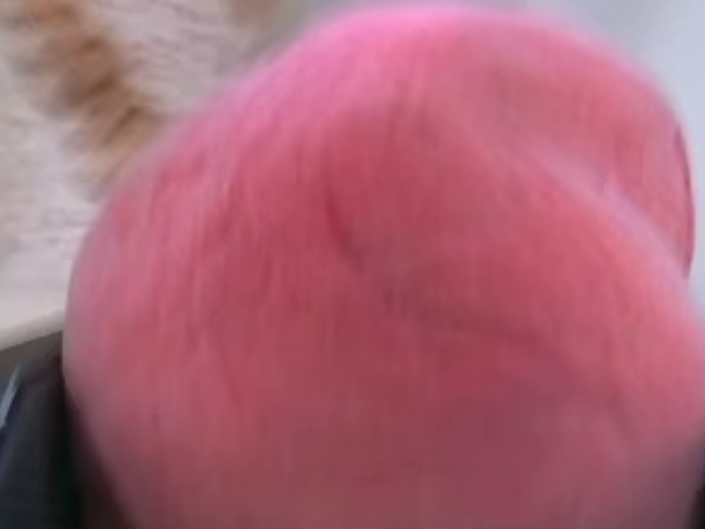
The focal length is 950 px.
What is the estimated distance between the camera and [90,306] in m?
0.077

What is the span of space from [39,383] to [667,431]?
0.162 feet

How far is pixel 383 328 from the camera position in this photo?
72 millimetres

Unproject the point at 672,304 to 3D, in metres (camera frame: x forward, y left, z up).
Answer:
(0.076, -0.025, -0.003)

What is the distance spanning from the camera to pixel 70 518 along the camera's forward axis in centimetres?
7.7

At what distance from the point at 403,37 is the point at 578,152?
0.018 metres

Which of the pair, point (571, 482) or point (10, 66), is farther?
point (10, 66)

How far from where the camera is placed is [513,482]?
0.236 ft

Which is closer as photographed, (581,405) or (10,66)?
(581,405)

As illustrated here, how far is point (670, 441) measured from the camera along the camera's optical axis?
74 mm

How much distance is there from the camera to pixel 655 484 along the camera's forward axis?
0.075m

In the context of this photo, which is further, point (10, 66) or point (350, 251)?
point (10, 66)

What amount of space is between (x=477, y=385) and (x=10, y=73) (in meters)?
0.105

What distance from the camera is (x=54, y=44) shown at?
0.150m

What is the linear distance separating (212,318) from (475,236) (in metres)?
0.021

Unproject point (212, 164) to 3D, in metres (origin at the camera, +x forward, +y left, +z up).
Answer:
(0.076, 0.011, 0.008)

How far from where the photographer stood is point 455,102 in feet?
0.252

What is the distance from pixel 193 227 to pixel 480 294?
2.3 centimetres

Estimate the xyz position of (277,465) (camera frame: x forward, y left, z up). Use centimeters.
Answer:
(7.2, 0.6, -1.5)

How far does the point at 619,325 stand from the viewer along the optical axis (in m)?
0.073

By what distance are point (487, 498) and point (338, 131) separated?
0.099ft
